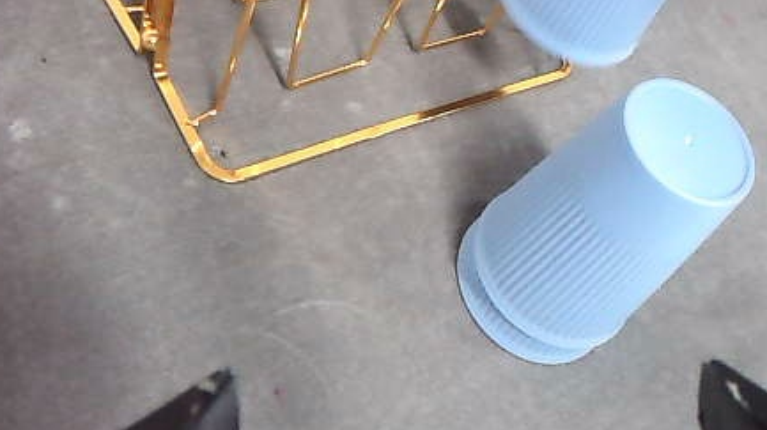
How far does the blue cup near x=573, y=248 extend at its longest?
14.3 cm.
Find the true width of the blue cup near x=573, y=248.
6.8 cm.
